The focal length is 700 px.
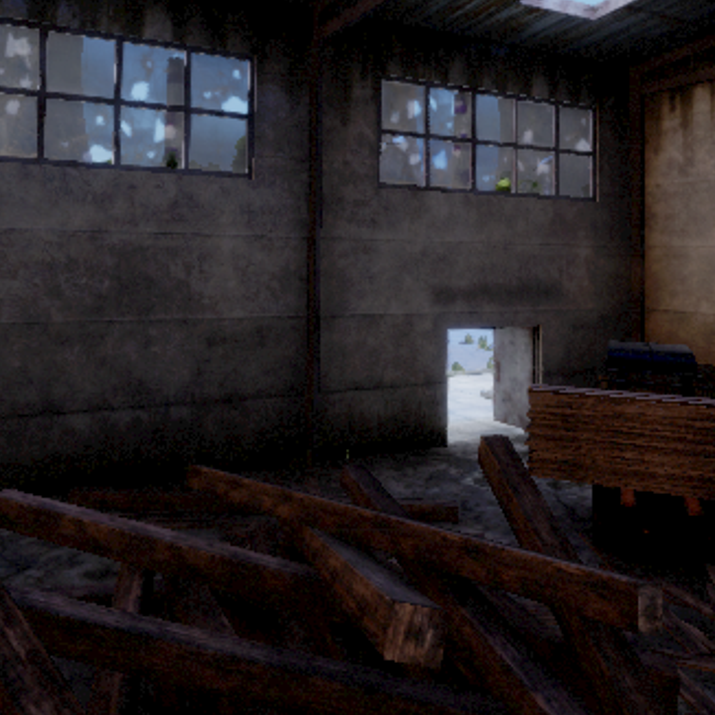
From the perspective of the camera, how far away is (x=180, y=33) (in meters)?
10.3

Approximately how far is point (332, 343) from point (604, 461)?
5.44 meters

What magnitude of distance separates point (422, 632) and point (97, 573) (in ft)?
19.1

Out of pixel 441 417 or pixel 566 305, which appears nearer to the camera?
pixel 441 417

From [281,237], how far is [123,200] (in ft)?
8.87

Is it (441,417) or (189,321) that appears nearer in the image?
(189,321)

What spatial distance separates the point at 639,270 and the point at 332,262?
756 cm

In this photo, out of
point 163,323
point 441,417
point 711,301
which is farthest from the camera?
point 711,301

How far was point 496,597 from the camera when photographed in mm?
6102

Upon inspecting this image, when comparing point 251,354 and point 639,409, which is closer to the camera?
point 639,409

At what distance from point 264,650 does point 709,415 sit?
17.7 feet

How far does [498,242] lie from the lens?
14014mm

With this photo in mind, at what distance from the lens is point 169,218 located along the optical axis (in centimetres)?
1062

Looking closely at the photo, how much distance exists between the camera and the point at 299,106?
11452 mm

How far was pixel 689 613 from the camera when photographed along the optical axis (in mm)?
7887

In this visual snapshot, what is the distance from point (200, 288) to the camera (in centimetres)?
1104

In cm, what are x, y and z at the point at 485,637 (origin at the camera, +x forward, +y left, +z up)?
(451, -72, -157)

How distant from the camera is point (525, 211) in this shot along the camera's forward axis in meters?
14.3

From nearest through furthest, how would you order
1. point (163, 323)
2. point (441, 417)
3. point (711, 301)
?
point (163, 323) → point (441, 417) → point (711, 301)

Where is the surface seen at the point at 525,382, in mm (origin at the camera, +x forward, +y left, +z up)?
(15326, -3464, -405)

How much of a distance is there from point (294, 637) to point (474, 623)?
4.39ft

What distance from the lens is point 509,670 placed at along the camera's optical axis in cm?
421

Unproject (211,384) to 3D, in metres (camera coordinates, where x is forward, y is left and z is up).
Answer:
(11.36, 2.36, -0.38)
